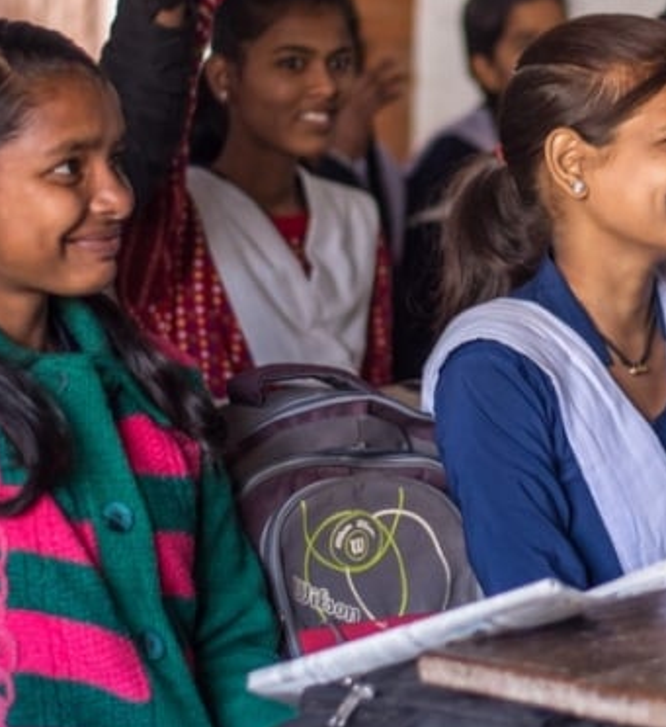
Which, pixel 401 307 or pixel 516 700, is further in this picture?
pixel 401 307

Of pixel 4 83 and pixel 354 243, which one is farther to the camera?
pixel 354 243

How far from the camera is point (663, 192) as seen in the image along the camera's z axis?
287cm

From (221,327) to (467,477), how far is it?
114cm

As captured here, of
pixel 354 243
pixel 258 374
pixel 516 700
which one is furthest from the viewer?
pixel 354 243

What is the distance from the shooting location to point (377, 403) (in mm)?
2883

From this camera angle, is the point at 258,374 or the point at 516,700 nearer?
the point at 516,700

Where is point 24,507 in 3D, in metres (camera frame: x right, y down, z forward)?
(-0.29, 0.14, 2.33)

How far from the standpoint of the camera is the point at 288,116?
415 cm

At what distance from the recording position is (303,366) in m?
2.99

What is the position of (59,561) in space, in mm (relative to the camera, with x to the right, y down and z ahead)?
(-262, 190, 2355)

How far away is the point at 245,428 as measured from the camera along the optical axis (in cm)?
282

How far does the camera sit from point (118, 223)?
8.26ft

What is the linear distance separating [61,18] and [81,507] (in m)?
4.49

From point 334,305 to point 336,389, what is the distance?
1082 mm

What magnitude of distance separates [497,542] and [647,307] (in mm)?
479

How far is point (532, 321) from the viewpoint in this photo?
2807mm

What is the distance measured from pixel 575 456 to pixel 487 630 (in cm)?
58

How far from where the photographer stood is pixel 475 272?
3.06 meters

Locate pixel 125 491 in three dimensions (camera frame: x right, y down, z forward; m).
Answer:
(-0.21, 0.13, 2.44)

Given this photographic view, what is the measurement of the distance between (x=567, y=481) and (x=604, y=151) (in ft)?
1.38

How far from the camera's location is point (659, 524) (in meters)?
2.77

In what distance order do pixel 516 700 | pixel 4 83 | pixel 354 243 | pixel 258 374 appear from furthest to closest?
pixel 354 243 → pixel 258 374 → pixel 4 83 → pixel 516 700
